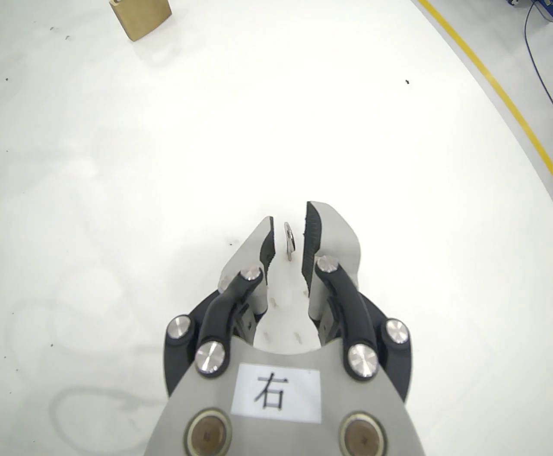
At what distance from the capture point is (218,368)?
0.054m

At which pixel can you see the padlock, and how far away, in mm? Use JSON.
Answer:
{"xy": [141, 20], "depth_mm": 148}

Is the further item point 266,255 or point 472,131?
point 472,131

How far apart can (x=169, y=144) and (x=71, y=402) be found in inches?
7.62

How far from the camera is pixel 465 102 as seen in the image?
0.180 m

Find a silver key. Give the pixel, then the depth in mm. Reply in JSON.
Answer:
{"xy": [289, 240], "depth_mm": 144}

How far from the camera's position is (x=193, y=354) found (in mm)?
65

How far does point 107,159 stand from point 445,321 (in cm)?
27.8

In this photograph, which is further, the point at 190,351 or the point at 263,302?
the point at 263,302

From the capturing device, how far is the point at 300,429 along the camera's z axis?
0.144ft

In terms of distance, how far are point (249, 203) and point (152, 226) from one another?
69 millimetres

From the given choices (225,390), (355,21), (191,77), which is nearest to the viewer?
(225,390)

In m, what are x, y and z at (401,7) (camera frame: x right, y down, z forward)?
(0.123, -0.220, 0.190)

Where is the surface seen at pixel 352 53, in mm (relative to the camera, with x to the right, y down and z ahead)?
(64, -149, 174)

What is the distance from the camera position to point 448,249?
157 millimetres

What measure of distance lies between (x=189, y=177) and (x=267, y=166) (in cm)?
5.7

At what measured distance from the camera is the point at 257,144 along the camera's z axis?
15.4 cm

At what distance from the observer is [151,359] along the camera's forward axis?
0.130 metres

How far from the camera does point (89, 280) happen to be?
132 mm
